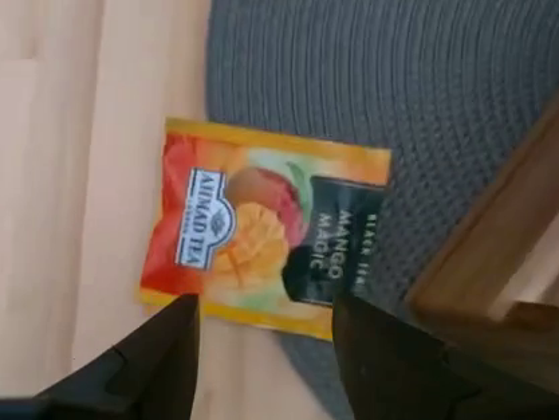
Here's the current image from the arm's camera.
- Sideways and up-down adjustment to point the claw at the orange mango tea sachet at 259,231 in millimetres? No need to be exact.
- 0mm left; 8mm up.
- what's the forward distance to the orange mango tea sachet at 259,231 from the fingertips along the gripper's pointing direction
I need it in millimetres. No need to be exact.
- Roughly 42mm.
